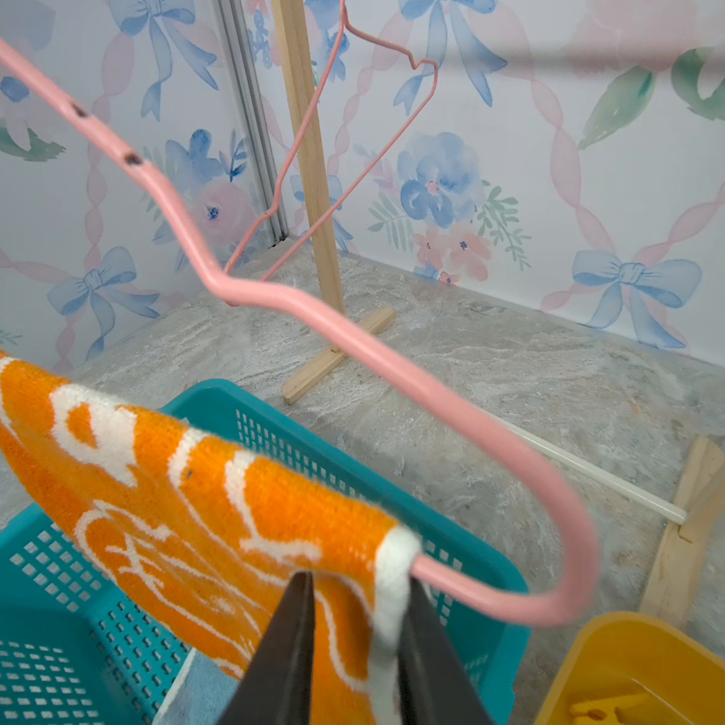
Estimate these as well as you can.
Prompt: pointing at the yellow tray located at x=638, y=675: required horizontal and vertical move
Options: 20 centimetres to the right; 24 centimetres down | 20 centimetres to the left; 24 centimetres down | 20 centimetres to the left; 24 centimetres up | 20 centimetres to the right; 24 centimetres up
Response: 20 centimetres to the right; 24 centimetres down

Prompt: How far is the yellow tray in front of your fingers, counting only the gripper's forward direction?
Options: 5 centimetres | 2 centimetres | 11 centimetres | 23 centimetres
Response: 11 centimetres

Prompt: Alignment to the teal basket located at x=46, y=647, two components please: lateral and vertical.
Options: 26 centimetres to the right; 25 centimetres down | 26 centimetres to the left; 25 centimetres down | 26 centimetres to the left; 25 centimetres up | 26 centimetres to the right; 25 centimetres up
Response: 26 centimetres to the left; 25 centimetres down

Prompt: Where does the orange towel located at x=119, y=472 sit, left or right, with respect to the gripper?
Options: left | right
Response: left

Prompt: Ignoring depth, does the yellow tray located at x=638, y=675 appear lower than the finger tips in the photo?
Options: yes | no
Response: yes

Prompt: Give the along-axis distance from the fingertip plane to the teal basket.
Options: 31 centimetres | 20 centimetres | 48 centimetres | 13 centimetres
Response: 13 centimetres

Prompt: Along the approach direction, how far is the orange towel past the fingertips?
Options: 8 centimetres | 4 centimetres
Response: 4 centimetres

